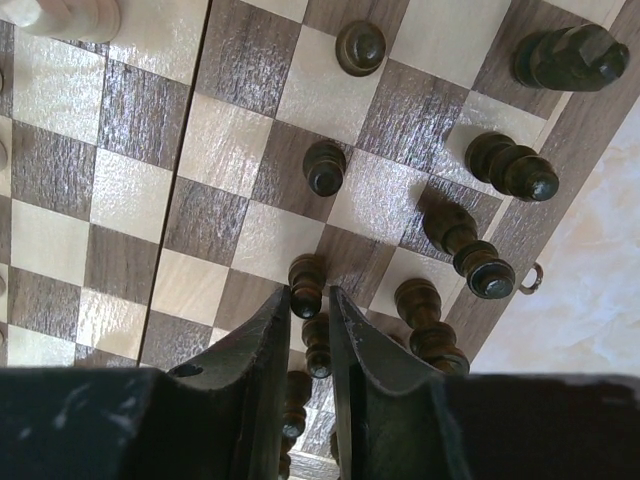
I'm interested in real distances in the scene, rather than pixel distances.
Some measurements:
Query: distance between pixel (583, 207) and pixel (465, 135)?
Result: 7.8 cm
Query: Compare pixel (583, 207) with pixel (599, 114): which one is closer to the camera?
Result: pixel (599, 114)
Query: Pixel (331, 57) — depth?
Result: 12.7 cm
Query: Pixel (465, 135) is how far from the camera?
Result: 13.7 cm
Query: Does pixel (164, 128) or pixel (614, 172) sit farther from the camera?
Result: pixel (614, 172)
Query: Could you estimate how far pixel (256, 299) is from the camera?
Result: 16.4 cm
